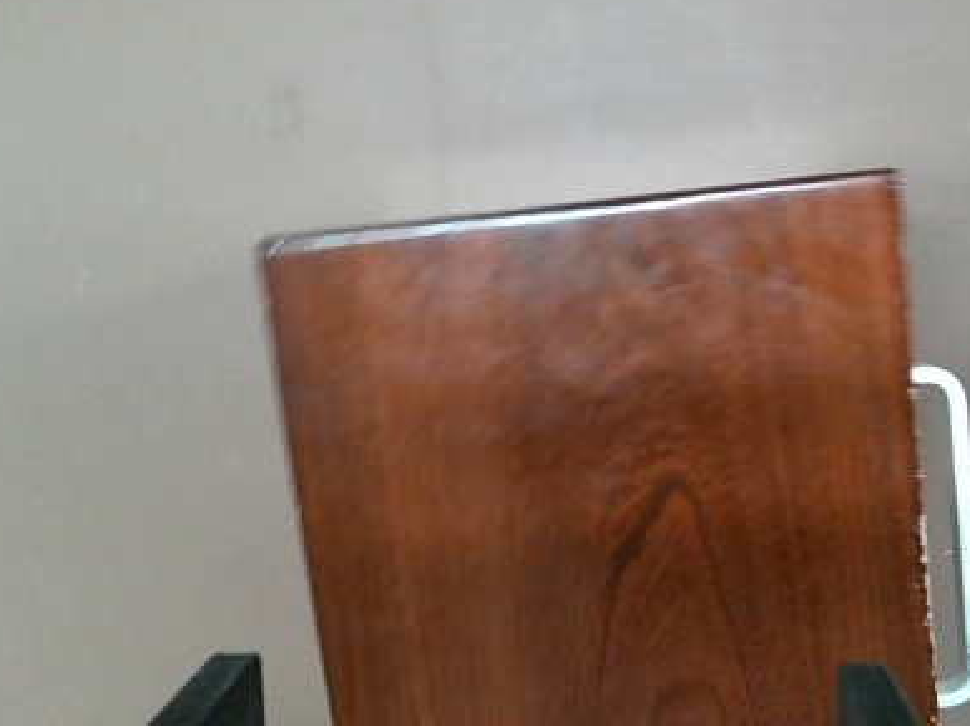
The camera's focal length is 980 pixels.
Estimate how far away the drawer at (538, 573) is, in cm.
40.5
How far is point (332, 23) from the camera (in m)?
0.579
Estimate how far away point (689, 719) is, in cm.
40.8
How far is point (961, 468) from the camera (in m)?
0.598
